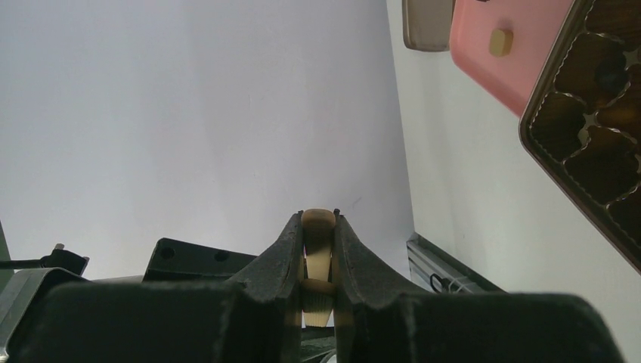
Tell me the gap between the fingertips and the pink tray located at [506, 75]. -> approx. 12.6 in
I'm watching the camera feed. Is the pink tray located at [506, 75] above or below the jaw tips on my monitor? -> above
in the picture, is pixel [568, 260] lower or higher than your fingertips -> lower
